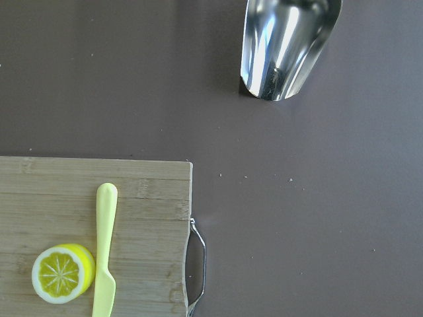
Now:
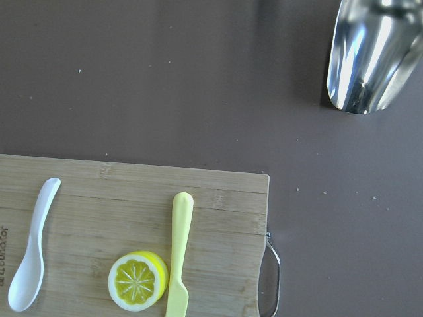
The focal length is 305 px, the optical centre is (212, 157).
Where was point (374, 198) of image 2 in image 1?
[291, 179]
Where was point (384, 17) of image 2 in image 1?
[292, 7]
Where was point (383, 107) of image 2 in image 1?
[294, 93]
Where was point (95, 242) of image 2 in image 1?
[20, 238]
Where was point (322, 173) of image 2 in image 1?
[243, 158]
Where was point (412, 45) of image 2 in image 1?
[317, 33]
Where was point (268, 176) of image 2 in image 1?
[190, 163]
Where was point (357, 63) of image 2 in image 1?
[269, 51]
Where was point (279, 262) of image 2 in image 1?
[204, 245]
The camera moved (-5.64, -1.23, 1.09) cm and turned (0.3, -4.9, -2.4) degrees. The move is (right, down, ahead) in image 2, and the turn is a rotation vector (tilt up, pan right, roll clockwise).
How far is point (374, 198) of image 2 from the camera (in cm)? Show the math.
Same point in image 1: (291, 179)
Lens distortion: small
With the camera's turn undone = (291, 179) rotated by (-0.3, 4.9, 2.4) degrees = (319, 185)
Parallax in x = 319 - 374 = -55 px
Pixels from centre = 319 - 212 = 107 px
Depth = (focal length × move right - pixels from centre × move ahead) / parallax = (305 × (-5.64) - 107 × 1.09) / (-55) = (-1720.2 - 116.63) / (-55) = -1836.83 / (-55) = 33.4 cm
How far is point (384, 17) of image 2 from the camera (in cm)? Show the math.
Same point in image 1: (292, 7)
Lens distortion: small
With the camera's turn undone = (292, 7) rotated by (-0.3, 4.9, 2.4) degrees = (327, 9)
Parallax in x = 327 - 384 = -57 px
Pixels from centre = 327 - 212 = 115 px
Depth = (focal length × move right - pixels from centre × move ahead) / parallax = (305 × (-5.64) - 115 × 1.09) / (-57) = (-1720.2 - 125.35) / (-57) = -1845.55 / (-57) = 32.4 cm
